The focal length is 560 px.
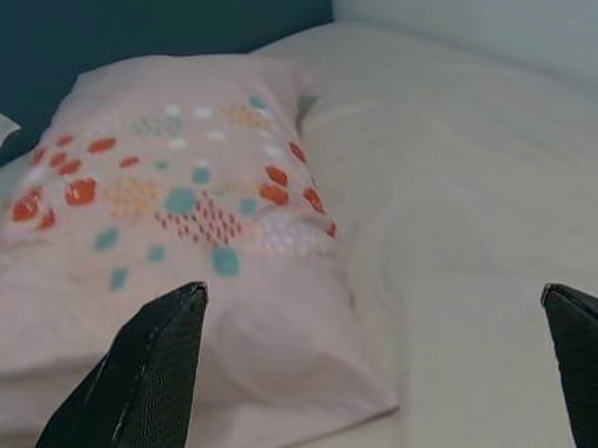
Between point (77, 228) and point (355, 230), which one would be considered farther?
point (355, 230)

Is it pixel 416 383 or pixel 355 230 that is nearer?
pixel 416 383

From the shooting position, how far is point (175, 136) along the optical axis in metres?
0.591

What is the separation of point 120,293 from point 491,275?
1.182 feet

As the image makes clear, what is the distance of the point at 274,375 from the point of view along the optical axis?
1.493ft

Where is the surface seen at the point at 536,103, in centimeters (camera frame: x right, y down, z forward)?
(35.2, -17.9, 83.0)

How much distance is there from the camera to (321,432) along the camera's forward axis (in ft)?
1.523

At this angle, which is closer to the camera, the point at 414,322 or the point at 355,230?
the point at 414,322

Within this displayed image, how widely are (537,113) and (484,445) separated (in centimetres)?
54.3

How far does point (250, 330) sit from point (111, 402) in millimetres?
373

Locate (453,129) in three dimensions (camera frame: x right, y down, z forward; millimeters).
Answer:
(223, -136, 813)

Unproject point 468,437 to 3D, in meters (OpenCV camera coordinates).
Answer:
(0.135, 0.170, 0.442)

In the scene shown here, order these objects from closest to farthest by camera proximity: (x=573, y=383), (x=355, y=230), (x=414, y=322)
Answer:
(x=573, y=383) → (x=414, y=322) → (x=355, y=230)

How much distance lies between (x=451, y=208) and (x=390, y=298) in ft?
0.544

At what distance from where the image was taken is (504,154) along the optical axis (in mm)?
753

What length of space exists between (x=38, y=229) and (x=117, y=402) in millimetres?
492

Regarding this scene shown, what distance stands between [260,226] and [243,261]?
0.125 ft

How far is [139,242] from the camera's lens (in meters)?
0.478

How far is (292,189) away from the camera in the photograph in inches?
21.50

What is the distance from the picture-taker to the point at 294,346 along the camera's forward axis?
1.472 ft

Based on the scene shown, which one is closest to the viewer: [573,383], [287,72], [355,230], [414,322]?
[573,383]

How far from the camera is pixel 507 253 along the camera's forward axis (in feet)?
1.961

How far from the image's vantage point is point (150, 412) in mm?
81
